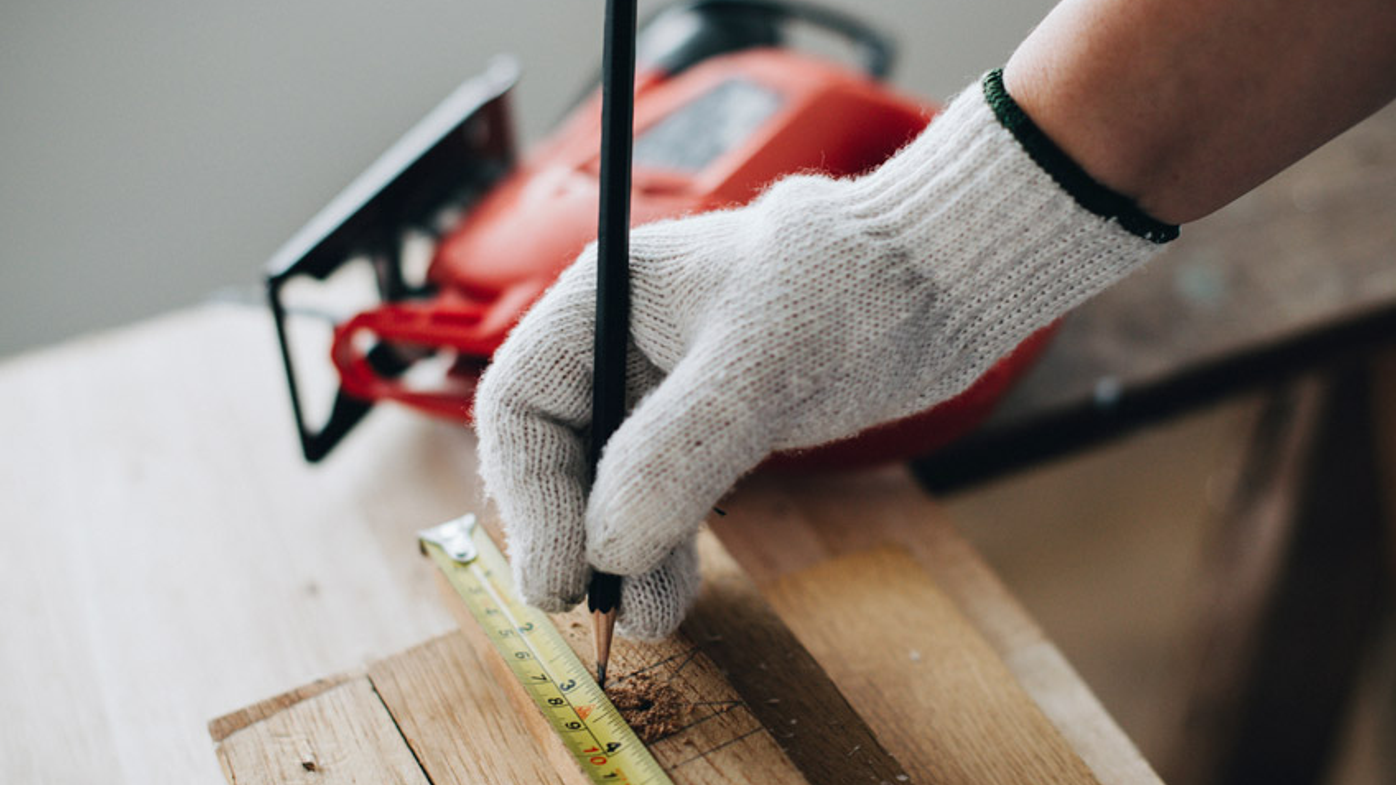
Q: Need to know the nearer one: the red power tool or the glove cuff.
A: glove cuff
Q: Work out how far the white knit glove at pixel (x=781, y=344) is from the red power tool at pixel (x=537, y=211). Measure in cm. Leave out the unit.
A: 15.7
